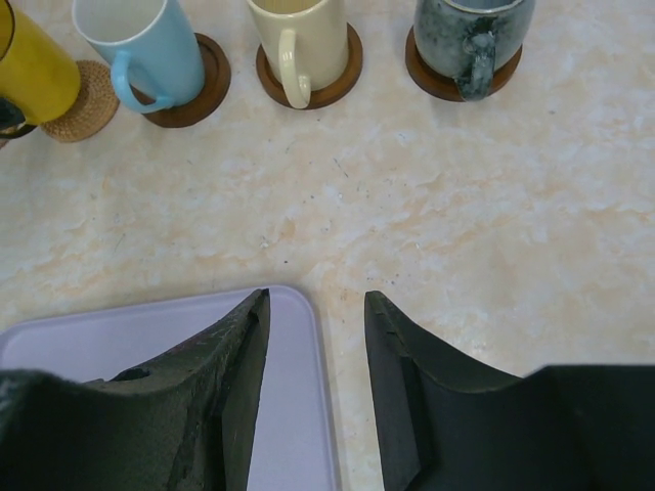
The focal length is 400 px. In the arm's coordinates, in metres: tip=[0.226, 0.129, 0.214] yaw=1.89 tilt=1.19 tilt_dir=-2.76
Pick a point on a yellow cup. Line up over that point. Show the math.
Yellow cup: at (39, 76)
Where the gripper would land: (355, 345)
Gap right in the picture ≈ -0.268 m
Gap up in the picture ≈ 0.227 m
Picture right, in the arm's axes = (cos(yaw), sin(yaw)) = (cos(1.89), sin(1.89)) = (-0.314, 0.949)
Picture up, in the arm's axes = (-sin(yaw), cos(yaw)) = (-0.949, -0.314)
Move = gap right × picture right + gap up × picture up = -0.268 × (-0.314, 0.949) + 0.227 × (-0.949, -0.314) = (-0.131, -0.326) m
Target = tip + move = (0.226, 0.129) + (-0.131, -0.326) = (0.095, -0.197) m
Length of the move = √((-0.131)² + (-0.326)²) = 0.351 m
Lined up before moving (within 0.02 m)? 0.351 ≥ 0.02, so no
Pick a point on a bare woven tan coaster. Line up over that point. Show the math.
Bare woven tan coaster: at (94, 107)
Where the gripper would land: (355, 345)
Gap right in the picture ≈ -0.272 m
Gap up in the picture ≈ 0.247 m
Picture right, in the arm's axes = (cos(yaw), sin(yaw)) = (cos(1.89), sin(1.89)) = (-0.314, 0.949)
Picture up, in the arm's axes = (-sin(yaw), cos(yaw)) = (-0.949, -0.314)
Move = gap right × picture right + gap up × picture up = -0.272 × (-0.314, 0.949) + 0.247 × (-0.949, -0.314) = (-0.149, -0.336) m
Target = tip + move = (0.226, 0.129) + (-0.149, -0.336) = (0.077, -0.207) m
Length of the move = √((-0.149)² + (-0.336)²) = 0.368 m
Lined up before moving (within 0.02 m)? 0.368 ≥ 0.02, so no
